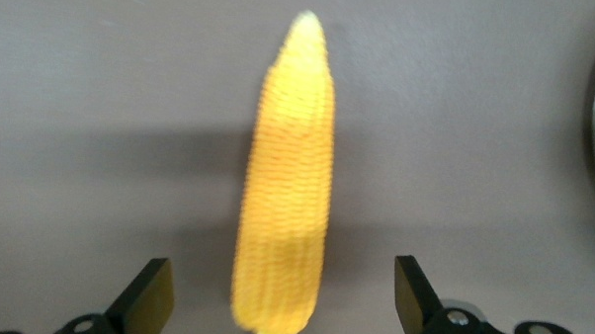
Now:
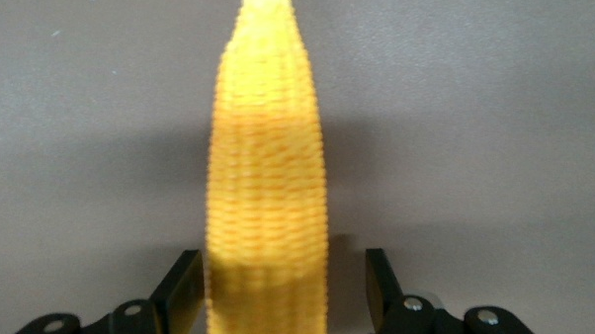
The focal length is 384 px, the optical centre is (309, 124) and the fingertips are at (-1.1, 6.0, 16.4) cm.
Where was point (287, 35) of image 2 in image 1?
[320, 67]
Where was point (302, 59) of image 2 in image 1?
[329, 87]
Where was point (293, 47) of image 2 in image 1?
[323, 77]
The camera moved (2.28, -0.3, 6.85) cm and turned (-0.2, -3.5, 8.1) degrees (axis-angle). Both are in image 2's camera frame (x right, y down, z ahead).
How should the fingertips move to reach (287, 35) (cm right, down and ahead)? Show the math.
Match in image 1: (320, 67)
Lens distortion: small
With the camera's turn undone = (320, 67) rotated by (0.2, 3.5, -8.1) degrees = (335, 63)
Parallax in x = 335 - 287 = 48 px
Pixels from centre = 335 - 309 = 26 px
Depth = (focal length × move right - pixels from centre × move ahead) / parallax = (384 × 2.28 - 26 × 6.85) / 48 = (875.52 - 178.1) / 48 = 697.42 / 48 = 14.5 cm
Right of the camera = (x - centre x) × depth / focal length = (287 - 309) × 14.5 / 384 = -0.8 cm
Down from the camera = (y - centre y) × depth / focal length = (35 - 124) × 14.5 / 384 = -3.4 cm
From the fingertips = (right, down, depth) - fingertips = (-0.8, -3.4, 14.5) - (-1.1, 6.0, 16.4) = (0.3, -9.4, -1.9) cm
Between the fingers? no
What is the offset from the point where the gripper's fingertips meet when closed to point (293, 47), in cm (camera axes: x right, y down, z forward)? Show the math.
Match in image 1: (323, 77)
Lens distortion: small
With the camera's turn undone = (323, 77) rotated by (0.2, 3.5, -8.1) degrees = (340, 72)
Parallax in x = 340 - 293 = 47 px
Pixels from centre = 340 - 309 = 31 px
Depth = (focal length × move right - pixels from centre × move ahead) / parallax = (384 × 2.28 - 31 × 6.85) / 47 = (875.52 - 212.35) / 47 = 663.17 / 47 = 14.1 cm
Right of the camera = (x - centre x) × depth / focal length = (293 - 309) × 14.1 / 384 = -0.6 cm
Down from the camera = (y - centre y) × depth / focal length = (47 - 124) × 14.1 / 384 = -2.8 cm
From the fingertips = (right, down, depth) - fingertips = (-0.6, -2.8, 14.1) - (-1.1, 6.0, 16.4) = (0.5, -8.8, -2.3) cm
Between the fingers? no
